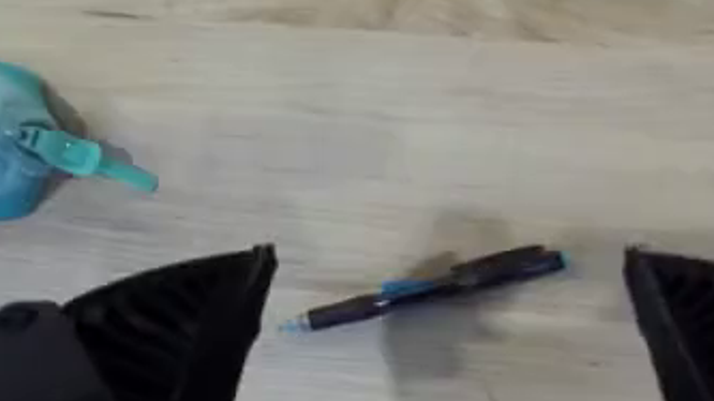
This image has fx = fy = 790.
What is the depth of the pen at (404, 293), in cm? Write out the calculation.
Actual size ≈ 14.5 cm
Edge pixels: (282, 324), (563, 253)
Size in pixels = √((563 - 282)² + (324 - 253)²) = 290 px
Distance = focal length × actual size / size in pixels = 790 × 14.5 / 290 = 39.5 cm
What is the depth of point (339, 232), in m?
0.398
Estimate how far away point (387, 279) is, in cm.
39.4
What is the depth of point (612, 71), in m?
0.394
